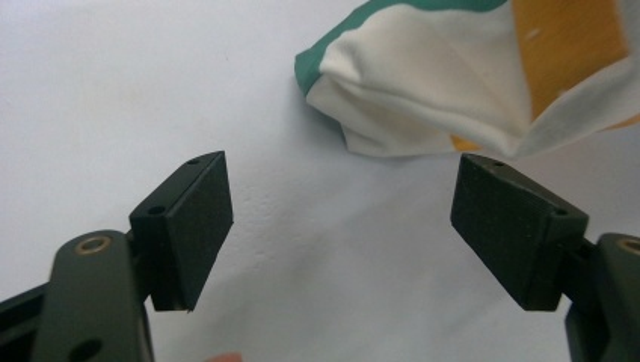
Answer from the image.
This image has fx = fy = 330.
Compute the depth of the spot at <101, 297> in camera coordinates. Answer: 6 centimeters
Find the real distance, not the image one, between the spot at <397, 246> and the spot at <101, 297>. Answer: 12 centimeters
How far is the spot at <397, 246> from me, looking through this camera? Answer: 15 centimeters
